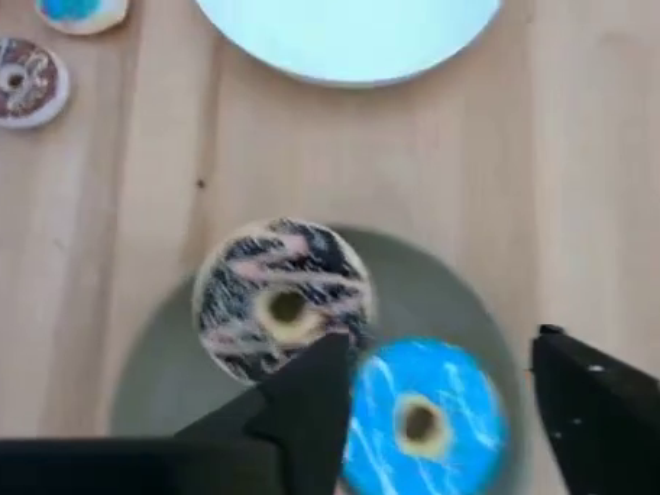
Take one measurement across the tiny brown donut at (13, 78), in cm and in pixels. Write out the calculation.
Physical span ≈ 4.8 cm
Opposite edges: (16, 38), (16, 128)
Span in pixels = 128 − 38 = 90 px
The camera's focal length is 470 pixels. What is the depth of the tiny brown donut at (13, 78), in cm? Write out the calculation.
Distance = focal length × physical span ÷ span in pixels = 470 × 4.8 ÷ 90 = 25.1 cm
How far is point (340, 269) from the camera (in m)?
0.213
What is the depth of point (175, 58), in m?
0.265
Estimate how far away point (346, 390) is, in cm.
9.5
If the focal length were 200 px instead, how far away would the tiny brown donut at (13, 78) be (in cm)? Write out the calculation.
Distance = focal length × physical span ÷ span in pixels = 200 × 4.8 ÷ 90 = 10.7 cm
